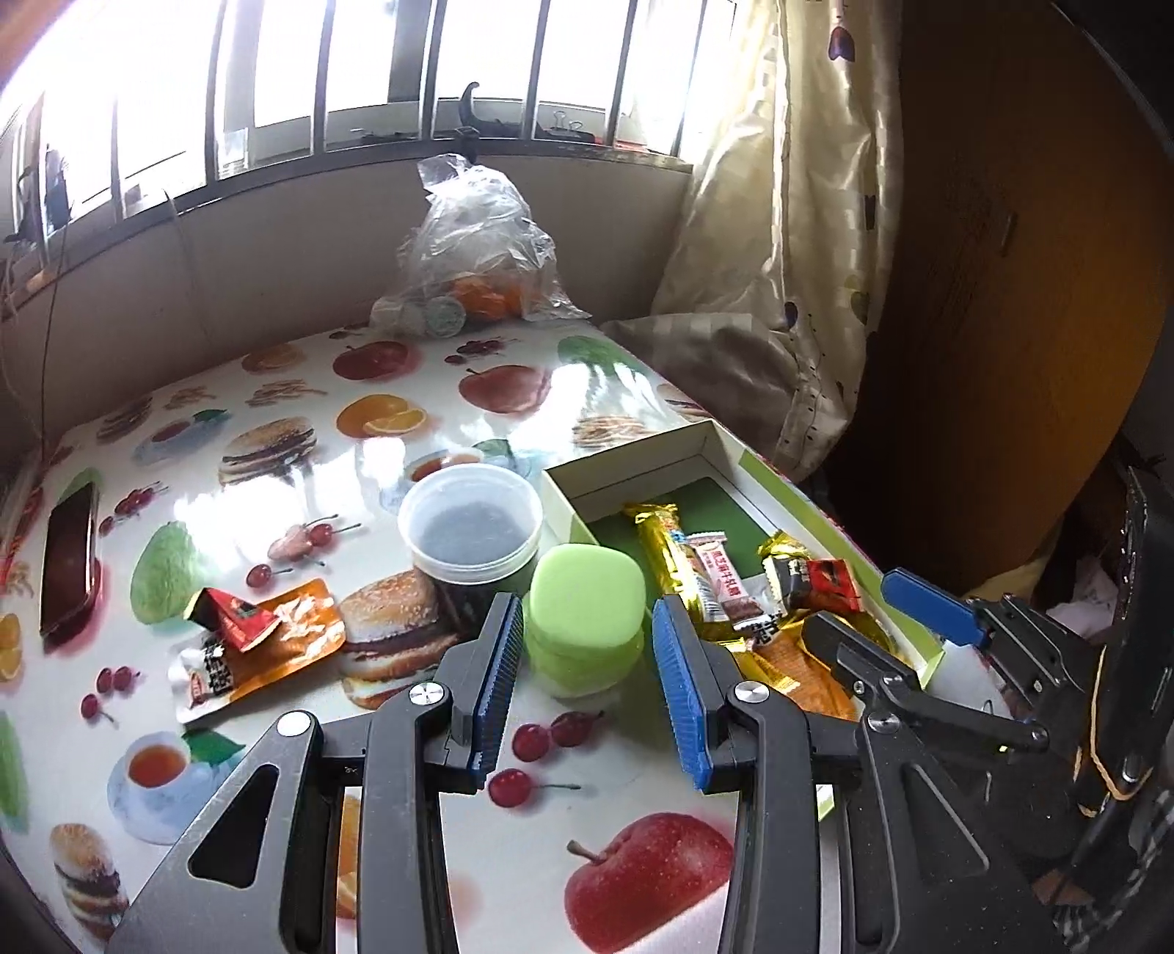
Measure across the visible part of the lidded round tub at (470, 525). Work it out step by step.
Physical size ≈ 6.6 cm
Edge pixels: (422, 572), (541, 503)
Size in the image = √((541 - 422)² + (572 - 503)²) = 138 px
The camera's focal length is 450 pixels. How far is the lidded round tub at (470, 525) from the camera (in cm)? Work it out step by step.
Depth = focal length × physical size / size in the image = 450 × 6.6 / 138 = 21.5 cm
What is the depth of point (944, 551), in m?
0.735
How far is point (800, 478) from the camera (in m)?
0.632
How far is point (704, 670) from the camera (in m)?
0.087
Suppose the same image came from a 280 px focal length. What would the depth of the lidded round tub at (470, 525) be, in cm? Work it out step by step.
Depth = focal length × physical size / size in the image = 280 × 6.6 / 138 = 13.4 cm
